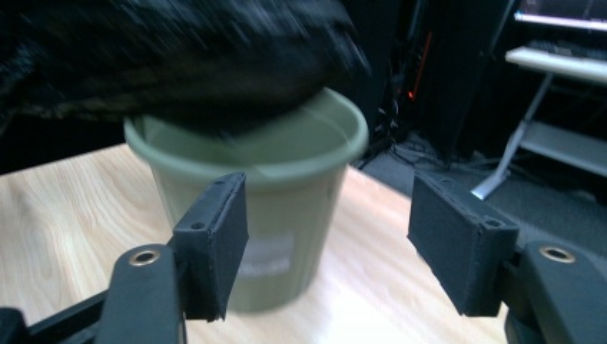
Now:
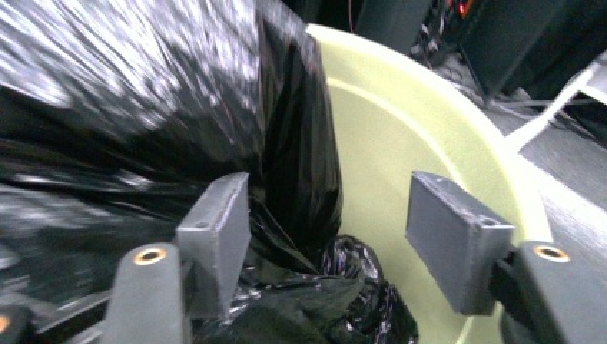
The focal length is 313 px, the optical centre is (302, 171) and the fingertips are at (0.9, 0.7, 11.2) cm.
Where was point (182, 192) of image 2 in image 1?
[200, 115]
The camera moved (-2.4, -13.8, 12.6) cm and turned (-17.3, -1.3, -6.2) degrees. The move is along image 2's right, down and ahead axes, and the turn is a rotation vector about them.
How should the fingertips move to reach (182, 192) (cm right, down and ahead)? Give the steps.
Match in image 1: (200, 115)
Lens distortion: small
Without the rotation = (200, 115) rotated by (17.3, 1.3, 6.2) degrees = (209, -3)
Disparity in y = -3 - 192 = -195 px
Pixels from centre = -3 - 171 = -174 px
Depth = (focal length × move down - pixels from centre × move ahead) / disparity = (313 × (-13.8) - (-174) × 12.6) / (-195) = (-4319.4 - (-2192.4)) / (-195) = -2127 / (-195) = 10.9 cm
Right of the camera = (x - centre x) × depth / focal length = (182 - 302) × 10.9 / 313 = -4.2 cm
Down from the camera = (y - centre y) × depth / focal length = (192 - 171) × 10.9 / 313 = 0.7 cm
Offset = (right, down, depth) - fingertips = (-4.2, 0.7, 10.9) - (0.9, 0.7, 11.2) = (-5.1, 0.0, -0.3) cm
Between the fingers? no
